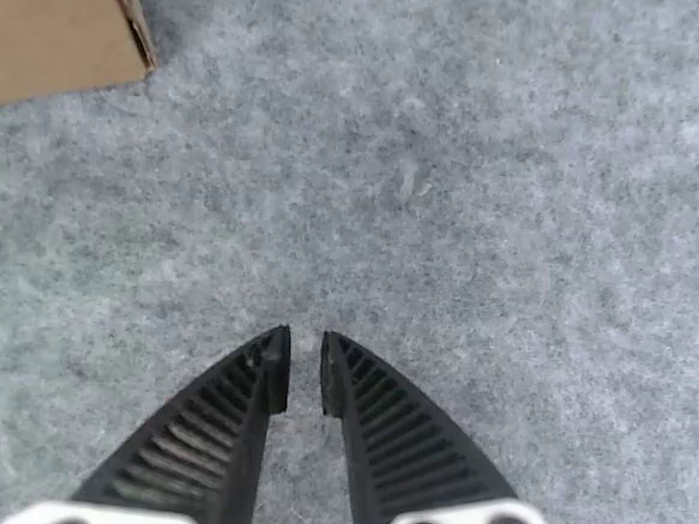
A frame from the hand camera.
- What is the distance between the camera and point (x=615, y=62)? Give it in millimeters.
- roughly 223 millimeters
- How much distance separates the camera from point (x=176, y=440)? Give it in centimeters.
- roughly 9.5 centimeters
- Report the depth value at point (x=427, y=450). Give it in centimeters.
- roughly 9.5 centimeters
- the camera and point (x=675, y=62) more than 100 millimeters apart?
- yes
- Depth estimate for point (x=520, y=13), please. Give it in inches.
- roughly 8.6 inches
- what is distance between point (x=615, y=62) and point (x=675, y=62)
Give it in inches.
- roughly 1.1 inches
